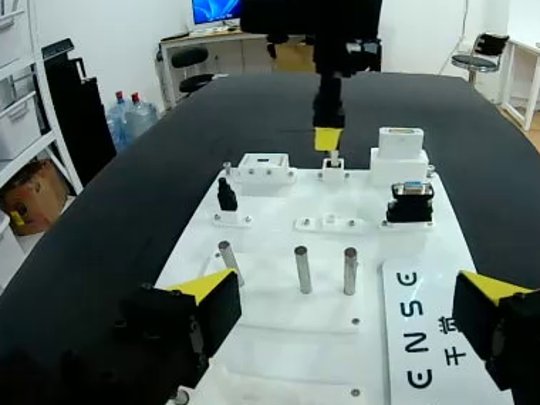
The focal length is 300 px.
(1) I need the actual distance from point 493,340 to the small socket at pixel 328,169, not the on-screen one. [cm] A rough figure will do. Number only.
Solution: 26
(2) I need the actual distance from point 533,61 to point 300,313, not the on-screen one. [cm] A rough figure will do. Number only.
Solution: 307
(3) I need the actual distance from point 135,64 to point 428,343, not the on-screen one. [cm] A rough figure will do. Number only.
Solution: 268
